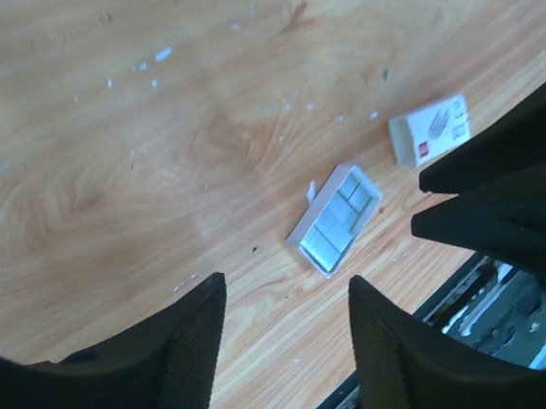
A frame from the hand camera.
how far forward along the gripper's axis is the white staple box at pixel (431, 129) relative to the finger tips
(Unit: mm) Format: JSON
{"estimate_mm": 128}
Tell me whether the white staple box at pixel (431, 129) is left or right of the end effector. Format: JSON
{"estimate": "right"}
